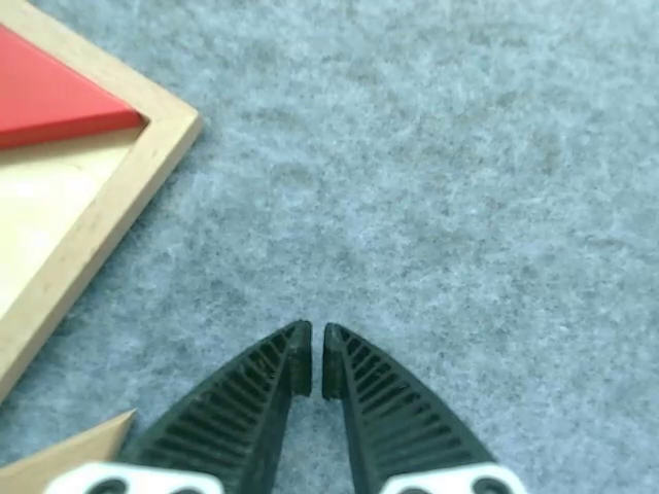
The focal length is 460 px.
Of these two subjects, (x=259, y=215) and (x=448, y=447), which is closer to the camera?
(x=448, y=447)

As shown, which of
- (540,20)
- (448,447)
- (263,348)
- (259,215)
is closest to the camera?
(448,447)

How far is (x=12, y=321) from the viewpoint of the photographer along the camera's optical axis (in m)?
0.12

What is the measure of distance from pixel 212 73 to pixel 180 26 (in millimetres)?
18

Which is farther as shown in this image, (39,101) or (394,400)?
(39,101)

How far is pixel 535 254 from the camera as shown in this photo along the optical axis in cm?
14.3

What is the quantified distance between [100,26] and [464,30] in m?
0.11

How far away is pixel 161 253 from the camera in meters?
0.13

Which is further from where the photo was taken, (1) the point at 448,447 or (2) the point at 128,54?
(2) the point at 128,54

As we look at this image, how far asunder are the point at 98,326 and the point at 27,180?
0.04m

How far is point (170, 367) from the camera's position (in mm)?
126

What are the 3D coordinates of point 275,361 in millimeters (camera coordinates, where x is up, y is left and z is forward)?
(-27, 16, 109)

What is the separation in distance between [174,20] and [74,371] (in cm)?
10.5

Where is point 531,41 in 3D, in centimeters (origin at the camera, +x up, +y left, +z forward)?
(6.8, -6.3, 15.4)

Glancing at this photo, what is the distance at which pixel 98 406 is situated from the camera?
12.3cm

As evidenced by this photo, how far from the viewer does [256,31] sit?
14.4 cm

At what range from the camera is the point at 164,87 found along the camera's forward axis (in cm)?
13.8

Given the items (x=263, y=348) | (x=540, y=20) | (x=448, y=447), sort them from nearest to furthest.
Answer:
1. (x=448, y=447)
2. (x=263, y=348)
3. (x=540, y=20)

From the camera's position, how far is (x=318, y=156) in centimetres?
14.0

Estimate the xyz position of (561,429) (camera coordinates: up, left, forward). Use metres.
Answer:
(-0.054, -0.065, 0.137)

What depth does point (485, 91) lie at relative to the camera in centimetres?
14.9

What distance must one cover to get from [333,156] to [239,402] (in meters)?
0.08
